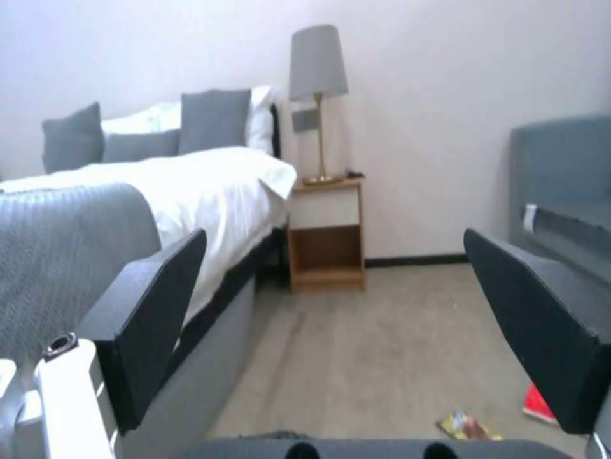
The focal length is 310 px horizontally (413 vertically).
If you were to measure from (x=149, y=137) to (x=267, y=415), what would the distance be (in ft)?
4.382

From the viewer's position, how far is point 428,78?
173.6 cm

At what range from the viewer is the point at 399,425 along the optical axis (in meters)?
0.841

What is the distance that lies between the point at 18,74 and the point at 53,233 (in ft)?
8.234

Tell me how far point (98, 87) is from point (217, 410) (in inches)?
77.41

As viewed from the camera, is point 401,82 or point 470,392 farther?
point 401,82

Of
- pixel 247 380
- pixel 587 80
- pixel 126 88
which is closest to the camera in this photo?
pixel 247 380

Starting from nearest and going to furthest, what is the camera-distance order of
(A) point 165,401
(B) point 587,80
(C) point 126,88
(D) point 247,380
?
(A) point 165,401 < (D) point 247,380 < (B) point 587,80 < (C) point 126,88

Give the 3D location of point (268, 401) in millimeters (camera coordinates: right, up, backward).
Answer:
(-124, -396, -977)

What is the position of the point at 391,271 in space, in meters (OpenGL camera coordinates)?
(0.494, -0.174, -1.853)

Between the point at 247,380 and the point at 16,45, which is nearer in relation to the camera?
the point at 247,380

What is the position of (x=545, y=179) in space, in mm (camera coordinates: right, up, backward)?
(1184, 199, -1546)

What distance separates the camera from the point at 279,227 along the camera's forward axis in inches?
65.72

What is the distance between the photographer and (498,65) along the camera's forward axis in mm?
1663

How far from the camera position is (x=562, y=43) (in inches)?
62.80

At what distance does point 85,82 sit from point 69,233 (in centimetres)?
212.0

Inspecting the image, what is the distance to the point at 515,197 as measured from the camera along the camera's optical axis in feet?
5.358

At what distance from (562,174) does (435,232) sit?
629mm

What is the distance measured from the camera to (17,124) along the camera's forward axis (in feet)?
7.351

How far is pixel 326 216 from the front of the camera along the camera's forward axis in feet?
5.287

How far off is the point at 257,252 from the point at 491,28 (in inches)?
59.20

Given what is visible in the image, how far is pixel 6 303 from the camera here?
0.376m

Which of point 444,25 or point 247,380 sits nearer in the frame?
point 247,380
